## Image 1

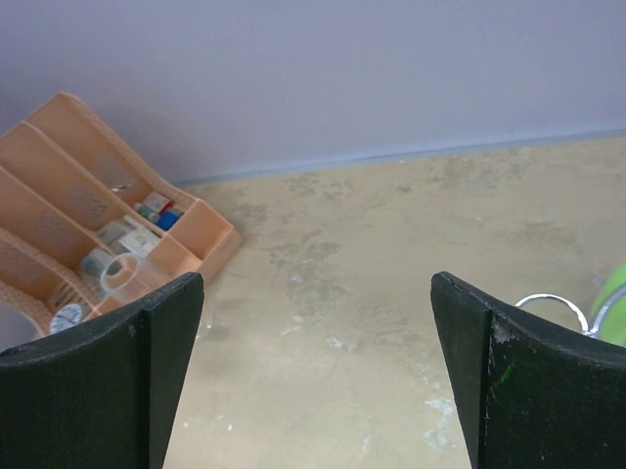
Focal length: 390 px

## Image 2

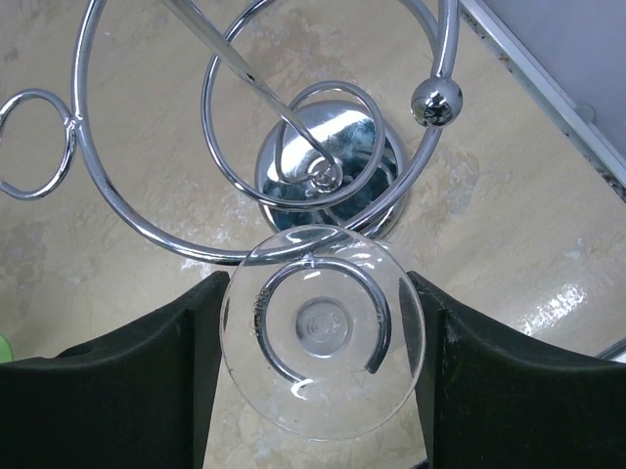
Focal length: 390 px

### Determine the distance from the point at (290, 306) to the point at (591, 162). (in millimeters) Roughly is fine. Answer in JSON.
{"result_mm": 324}

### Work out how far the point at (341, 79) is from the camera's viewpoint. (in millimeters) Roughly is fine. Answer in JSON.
{"result_mm": 370}

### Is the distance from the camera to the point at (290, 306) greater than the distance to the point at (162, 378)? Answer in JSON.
{"result": true}

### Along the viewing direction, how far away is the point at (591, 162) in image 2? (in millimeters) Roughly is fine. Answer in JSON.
{"result_mm": 323}

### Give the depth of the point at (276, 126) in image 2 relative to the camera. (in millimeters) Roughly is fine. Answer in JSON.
{"result_mm": 366}

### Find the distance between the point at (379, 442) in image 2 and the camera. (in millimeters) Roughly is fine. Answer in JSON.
{"result_mm": 357}

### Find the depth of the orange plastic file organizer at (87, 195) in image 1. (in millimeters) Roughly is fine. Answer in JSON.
{"result_mm": 753}

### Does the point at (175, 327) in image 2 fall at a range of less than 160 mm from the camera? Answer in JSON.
{"result": true}

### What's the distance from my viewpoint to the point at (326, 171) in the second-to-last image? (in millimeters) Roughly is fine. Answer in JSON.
{"result_mm": 745}

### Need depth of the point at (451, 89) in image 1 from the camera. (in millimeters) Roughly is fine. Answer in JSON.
{"result_mm": 605}

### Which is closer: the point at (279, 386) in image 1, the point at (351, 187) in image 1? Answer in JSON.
{"result": "point at (279, 386) in image 1"}

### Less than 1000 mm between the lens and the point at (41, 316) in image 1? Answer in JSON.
{"result": true}

